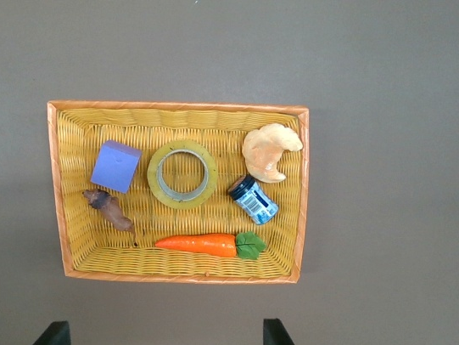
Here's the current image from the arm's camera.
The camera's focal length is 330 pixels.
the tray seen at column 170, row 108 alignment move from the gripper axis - Left by 1.3 cm, up by 16.5 cm.
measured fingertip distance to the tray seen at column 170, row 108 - 38.3 cm.
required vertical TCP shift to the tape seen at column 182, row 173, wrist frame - Up by 6.6 cm.
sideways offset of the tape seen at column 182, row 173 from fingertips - Right by 0.3 cm.
